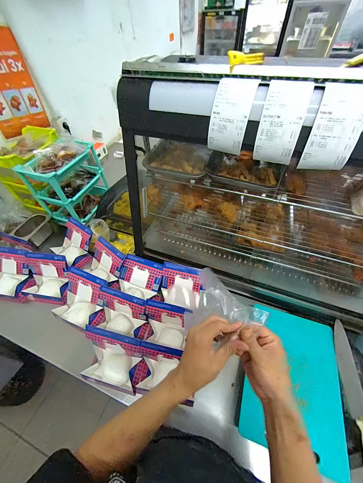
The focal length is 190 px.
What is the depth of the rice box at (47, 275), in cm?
77.4
